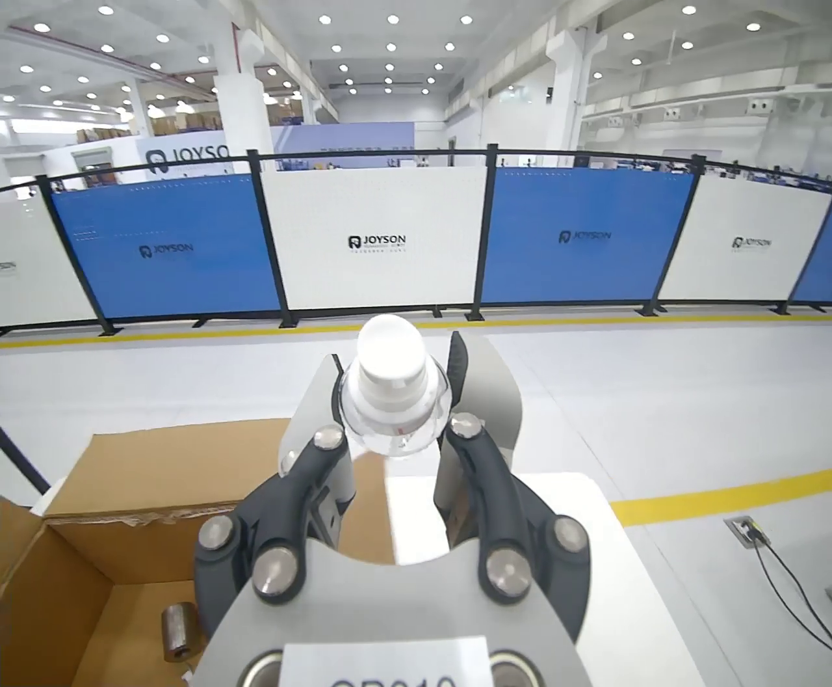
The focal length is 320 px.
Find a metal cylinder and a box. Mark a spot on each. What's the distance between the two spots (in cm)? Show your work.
Metal cylinder: at (177, 630), depth: about 33.3 cm
Box: at (129, 468), depth: about 36.1 cm
Offset in the image plane: about 18.8 cm
Depth offset = 36.1 - 33.3 = 2.8 cm
Distance = sqrt(offset in the image plane^2 + depth offset^2) = sqrt(18.8^2 + 2.8^2) = 19.0 cm
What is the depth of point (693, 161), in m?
2.05
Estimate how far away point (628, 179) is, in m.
2.10
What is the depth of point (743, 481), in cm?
120.3
